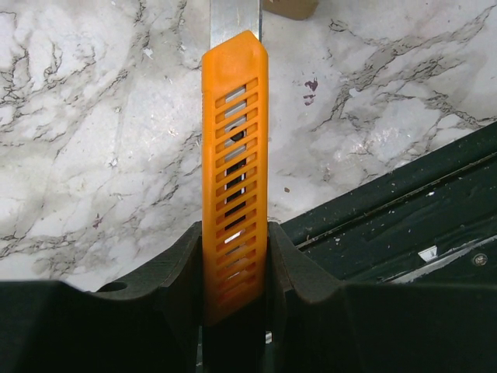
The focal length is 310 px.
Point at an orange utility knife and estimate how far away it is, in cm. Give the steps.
Location: (235, 92)
Edges: (203, 162), (267, 162)
Size in the image = 267 − 203 = 64 px
True size ≈ 2.3 cm
Distance from the camera = focal length × true size ÷ size in the image = 310 × 2.3 ÷ 64 = 11.1 cm
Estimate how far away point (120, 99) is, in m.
0.250
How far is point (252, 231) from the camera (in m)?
0.110
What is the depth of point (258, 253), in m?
0.111
